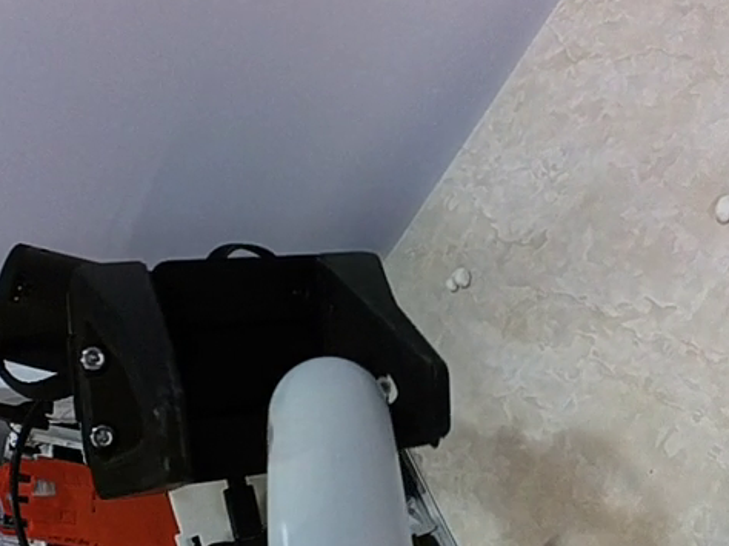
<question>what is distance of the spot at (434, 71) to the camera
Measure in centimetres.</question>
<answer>I'd estimate 58.1 centimetres.</answer>
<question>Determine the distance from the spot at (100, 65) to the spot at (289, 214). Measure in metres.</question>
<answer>That's roughly 0.281 metres.</answer>
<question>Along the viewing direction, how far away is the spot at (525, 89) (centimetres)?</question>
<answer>53.0 centimetres from the camera.</answer>
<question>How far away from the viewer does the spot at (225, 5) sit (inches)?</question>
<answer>Depth: 18.3 inches.</answer>
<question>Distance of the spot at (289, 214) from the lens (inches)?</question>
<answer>It's about 24.6 inches away.</answer>
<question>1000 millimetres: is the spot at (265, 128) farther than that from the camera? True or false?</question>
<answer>False.</answer>
